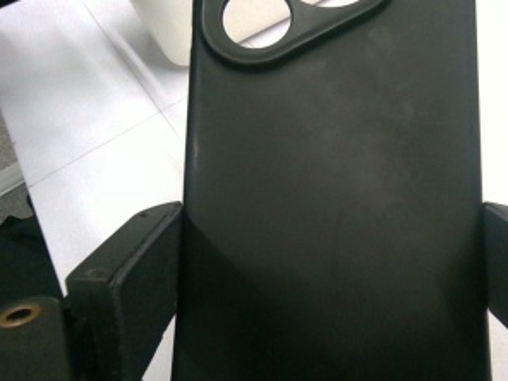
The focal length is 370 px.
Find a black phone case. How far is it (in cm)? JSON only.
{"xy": [332, 318], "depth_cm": 7.8}
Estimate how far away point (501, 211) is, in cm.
8.0
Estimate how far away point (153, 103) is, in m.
0.288
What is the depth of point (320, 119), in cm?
8.2
